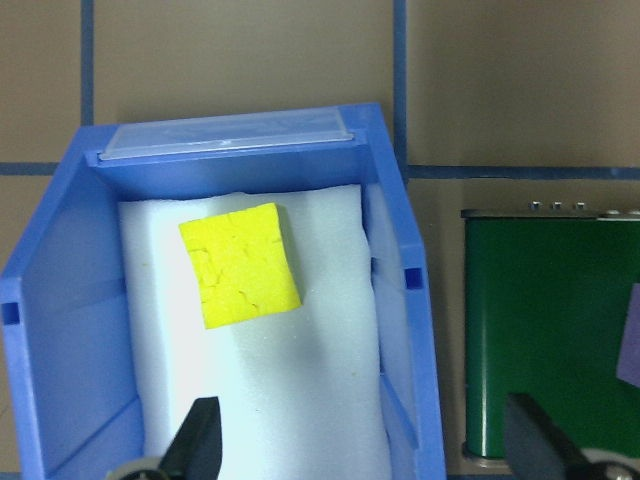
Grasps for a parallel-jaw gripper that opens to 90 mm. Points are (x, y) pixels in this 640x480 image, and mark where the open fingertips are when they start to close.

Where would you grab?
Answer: [[189, 277], [308, 247]]

